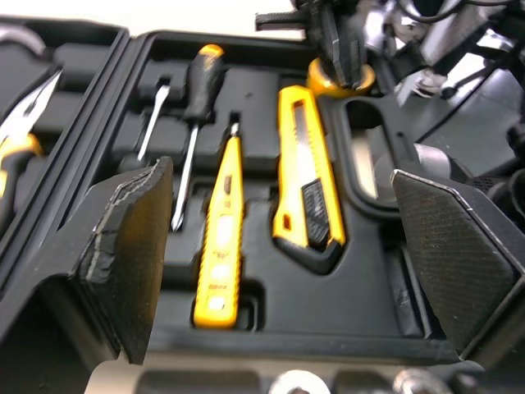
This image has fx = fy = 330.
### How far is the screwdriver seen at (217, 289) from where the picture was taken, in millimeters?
135 millimeters.

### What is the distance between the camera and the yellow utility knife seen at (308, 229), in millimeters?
155 millimeters.

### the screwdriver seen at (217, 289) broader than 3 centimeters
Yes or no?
No.

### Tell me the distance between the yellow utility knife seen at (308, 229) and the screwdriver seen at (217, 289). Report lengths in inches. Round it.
2 inches.

